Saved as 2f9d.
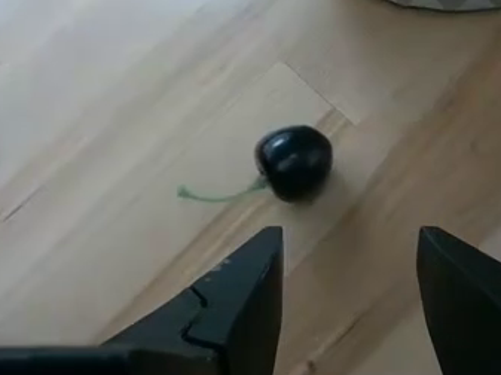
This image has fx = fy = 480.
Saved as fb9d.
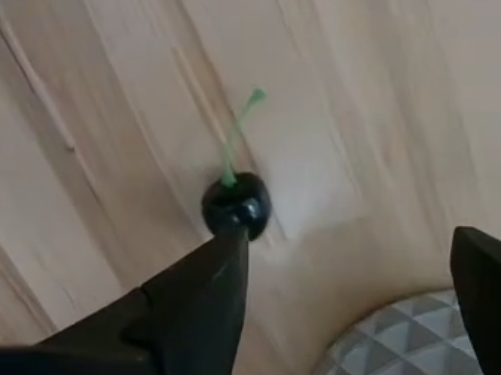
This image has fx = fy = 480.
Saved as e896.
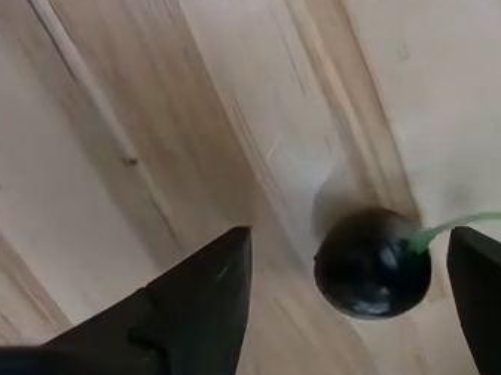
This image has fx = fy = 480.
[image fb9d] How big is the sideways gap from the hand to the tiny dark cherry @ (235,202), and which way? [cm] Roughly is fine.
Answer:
4 cm to the left
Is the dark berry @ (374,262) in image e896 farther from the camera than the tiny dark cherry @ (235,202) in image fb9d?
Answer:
nope
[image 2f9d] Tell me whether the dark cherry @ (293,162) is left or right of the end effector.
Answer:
left
